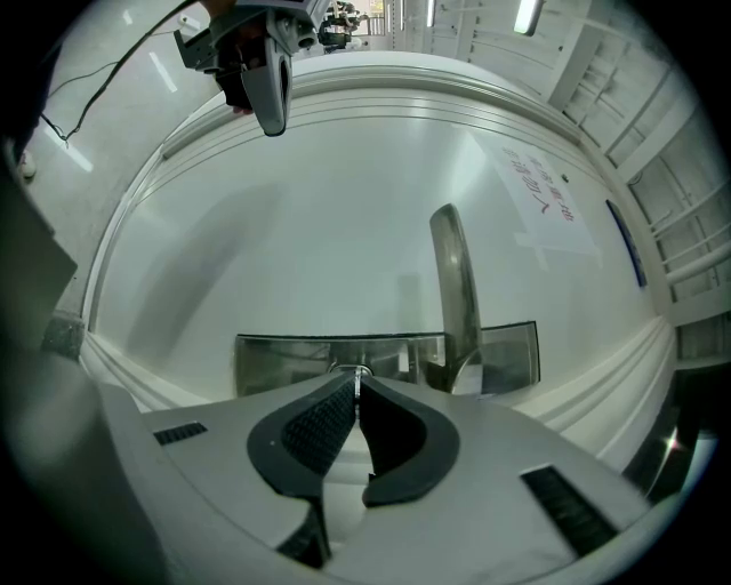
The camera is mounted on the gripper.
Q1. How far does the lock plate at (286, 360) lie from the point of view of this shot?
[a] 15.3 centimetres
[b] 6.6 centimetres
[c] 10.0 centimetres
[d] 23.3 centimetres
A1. a

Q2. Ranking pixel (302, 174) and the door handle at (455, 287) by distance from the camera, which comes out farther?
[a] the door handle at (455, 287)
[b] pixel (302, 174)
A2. b

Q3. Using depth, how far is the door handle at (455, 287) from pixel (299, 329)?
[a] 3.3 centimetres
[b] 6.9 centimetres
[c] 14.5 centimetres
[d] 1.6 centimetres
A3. c

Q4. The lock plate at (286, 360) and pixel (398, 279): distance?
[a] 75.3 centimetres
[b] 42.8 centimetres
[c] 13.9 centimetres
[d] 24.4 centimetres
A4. c

